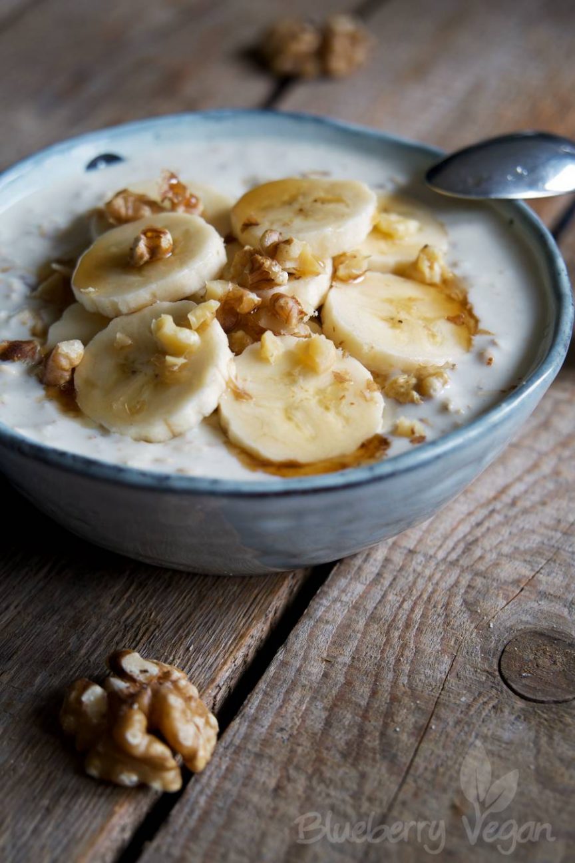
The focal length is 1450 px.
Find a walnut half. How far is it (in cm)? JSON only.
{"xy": [136, 722], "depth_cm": 28.6}
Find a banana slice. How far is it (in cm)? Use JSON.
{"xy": [300, 401], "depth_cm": 31.2}
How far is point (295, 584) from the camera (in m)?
0.338
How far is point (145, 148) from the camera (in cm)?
40.6
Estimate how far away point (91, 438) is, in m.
0.309
